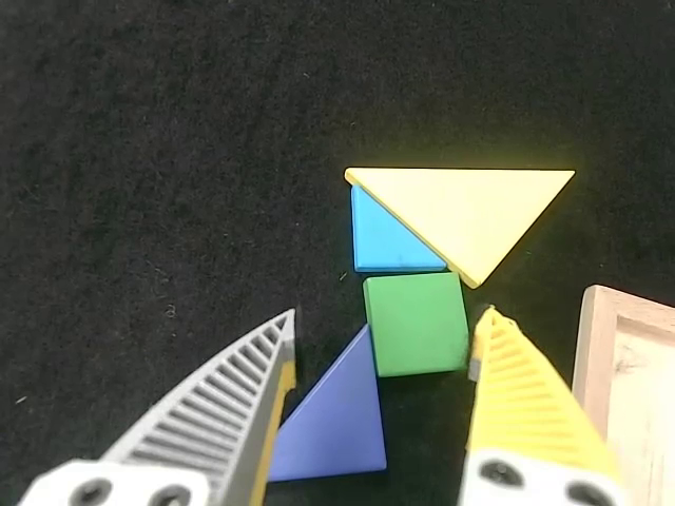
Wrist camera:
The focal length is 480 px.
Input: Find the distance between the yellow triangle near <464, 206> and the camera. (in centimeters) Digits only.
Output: 19.0
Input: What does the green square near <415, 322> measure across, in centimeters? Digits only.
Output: 3.6
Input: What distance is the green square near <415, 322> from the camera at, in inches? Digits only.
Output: 6.8
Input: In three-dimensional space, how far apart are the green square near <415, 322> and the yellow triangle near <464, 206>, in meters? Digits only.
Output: 0.052
